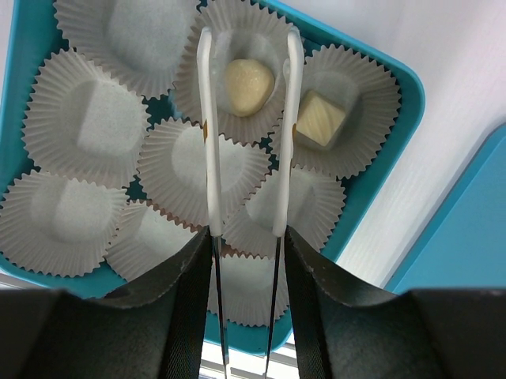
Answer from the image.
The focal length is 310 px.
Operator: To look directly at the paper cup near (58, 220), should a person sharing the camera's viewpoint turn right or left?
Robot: left
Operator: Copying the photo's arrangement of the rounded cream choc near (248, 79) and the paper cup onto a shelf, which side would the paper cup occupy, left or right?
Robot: left
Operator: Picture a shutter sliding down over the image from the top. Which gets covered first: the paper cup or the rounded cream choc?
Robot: the rounded cream choc
